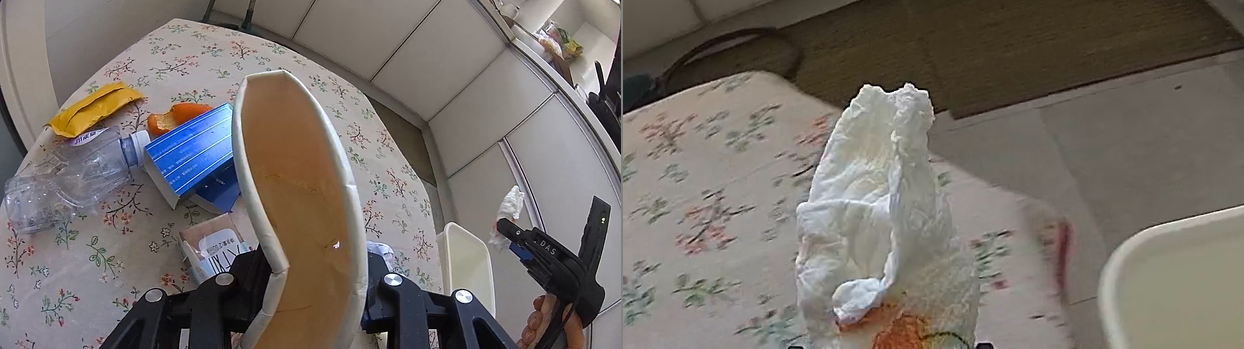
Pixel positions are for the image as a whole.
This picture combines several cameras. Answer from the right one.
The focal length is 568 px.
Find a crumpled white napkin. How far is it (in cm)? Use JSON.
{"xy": [884, 280], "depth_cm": 10.8}
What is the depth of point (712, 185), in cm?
39.2
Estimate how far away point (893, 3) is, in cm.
98.2
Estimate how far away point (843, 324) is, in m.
0.11
